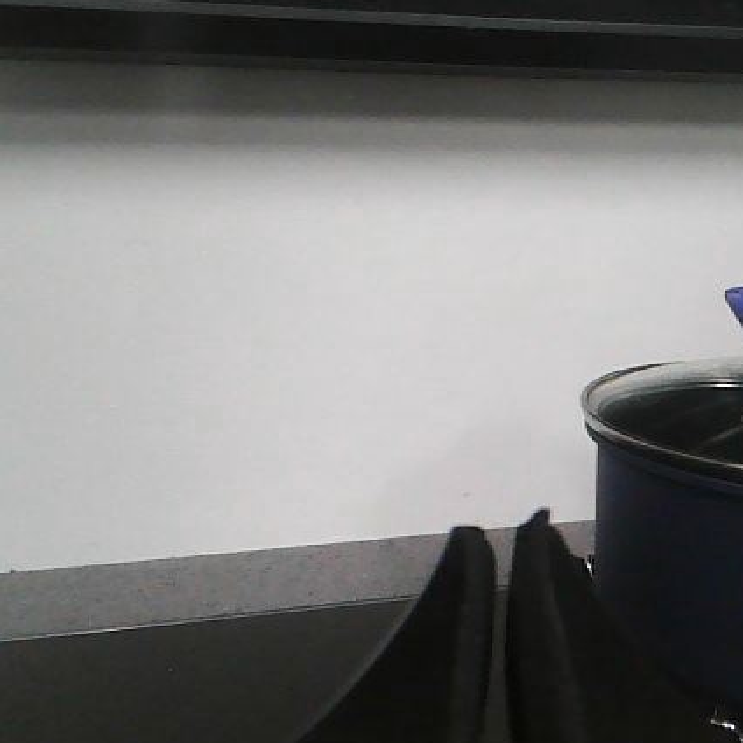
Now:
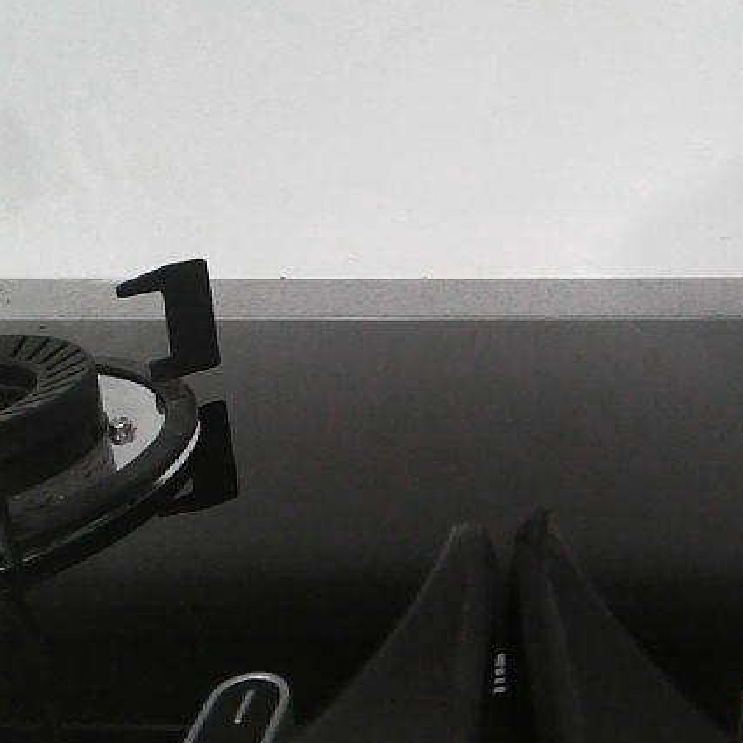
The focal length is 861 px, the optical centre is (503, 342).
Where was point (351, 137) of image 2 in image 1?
[90, 428]
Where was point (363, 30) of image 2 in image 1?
[103, 329]
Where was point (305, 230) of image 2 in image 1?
[38, 522]
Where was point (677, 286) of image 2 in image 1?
[425, 546]
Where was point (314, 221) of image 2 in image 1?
[48, 512]
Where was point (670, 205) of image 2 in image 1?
[414, 470]
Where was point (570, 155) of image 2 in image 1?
[317, 431]
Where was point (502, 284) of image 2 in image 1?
[253, 560]
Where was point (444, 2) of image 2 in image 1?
[186, 302]
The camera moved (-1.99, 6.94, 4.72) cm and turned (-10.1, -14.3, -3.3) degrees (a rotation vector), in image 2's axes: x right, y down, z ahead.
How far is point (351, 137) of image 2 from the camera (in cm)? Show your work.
Match in image 1: (90, 428)
Lens distortion: small
With the camera's turn undone = (90, 428) rotated by (10.1, 14.3, 3.3) degrees = (331, 258)
Parallax in y = 258 - 137 = 121 px
Pixels from centre = 258 - 342 = -84 px
Depth = (focal length · move down - pixels from centre · move ahead) / parallax = (861 · 6.94 - (-84) · 4.72) / 121 = (5975.34 - (-396.48)) / 121 = 6371.82 / 121 = 52.7 cm
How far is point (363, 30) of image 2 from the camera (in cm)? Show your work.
Match in image 1: (103, 329)
Lens distortion: small
With the camera's turn undone = (103, 329) rotated by (10.1, 14.3, 3.3) degrees = (342, 166)
Parallax in y = 166 - 30 = 136 px
Pixels from centre = 166 - 342 = -176 px
Depth = (focal length · move down - pixels from centre · move ahead) / parallax = (861 · 6.94 - (-176) · 4.72) / 136 = (5975.34 - (-830.72)) / 136 = 6806.06 / 136 = 50.0 cm
